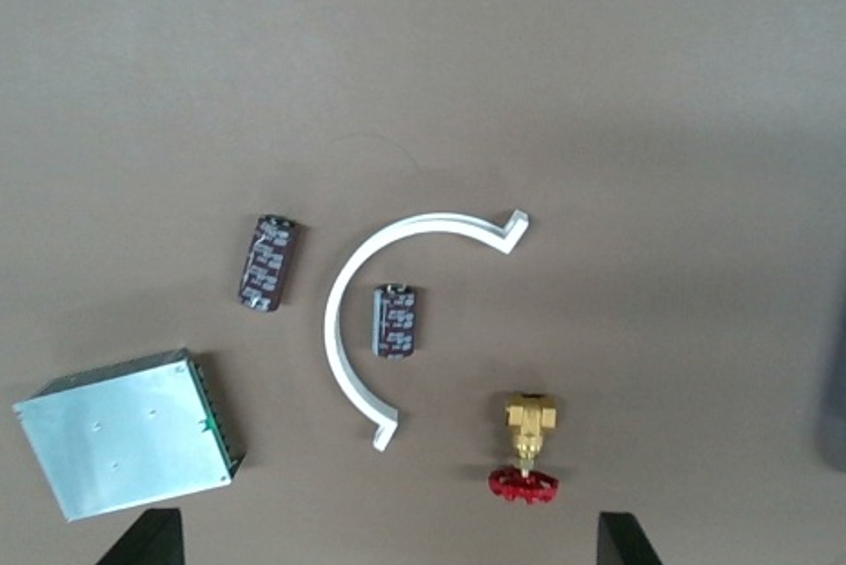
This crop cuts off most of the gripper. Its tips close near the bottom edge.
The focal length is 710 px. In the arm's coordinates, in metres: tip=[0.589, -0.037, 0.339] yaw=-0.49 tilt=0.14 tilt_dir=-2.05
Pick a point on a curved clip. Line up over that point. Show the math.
Curved clip: at (434, 222)
Where the gripper would land: (418, 259)
Error right in the image ≈ 0.012 m
Error up in the image ≈ 0.030 m
Image right, in the arm's axes = (cos(yaw), sin(yaw)) = (cos(-0.49), sin(-0.49)) = (0.882, -0.471)
Image up, in the arm's axes = (-sin(yaw), cos(yaw)) = (0.471, 0.882)
Move = error right × image right + error up × image up = 0.012 × (0.882, -0.471) + 0.030 × (0.471, 0.882) = (0.025, 0.021) m
Target = tip + move = (0.589, -0.037) + (0.025, 0.021) = (0.614, -0.016) m
Length of the move = √(0.025² + 0.021²) = 0.033 m
Lined up already (within 0.02 m)? 0.033 ≥ 0.02, so no
